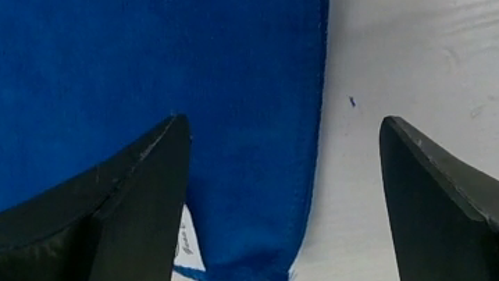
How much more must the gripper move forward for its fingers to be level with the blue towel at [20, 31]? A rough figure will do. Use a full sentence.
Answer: Ignoring sideways offset, the blue towel at [20, 31] is ahead of the fingertips along the tool axis by 5 cm.
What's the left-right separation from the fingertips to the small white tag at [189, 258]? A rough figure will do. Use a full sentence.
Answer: The left-right offset of the small white tag at [189, 258] with respect to the end effector is 4 cm left.
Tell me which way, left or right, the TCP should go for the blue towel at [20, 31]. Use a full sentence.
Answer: Relative to the gripper, the blue towel at [20, 31] is on the left.
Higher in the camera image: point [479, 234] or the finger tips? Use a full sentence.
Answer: The finger tips are higher in the camera image.
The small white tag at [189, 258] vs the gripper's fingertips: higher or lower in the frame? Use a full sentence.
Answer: The small white tag at [189, 258] is lower in the frame.
